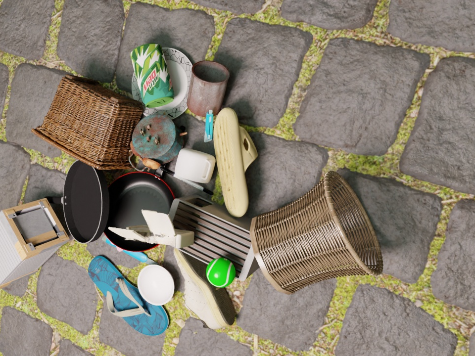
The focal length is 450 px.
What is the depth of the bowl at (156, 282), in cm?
122.6
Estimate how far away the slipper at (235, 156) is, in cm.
109.0
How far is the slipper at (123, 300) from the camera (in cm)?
126.9
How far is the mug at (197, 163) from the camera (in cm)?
112.0
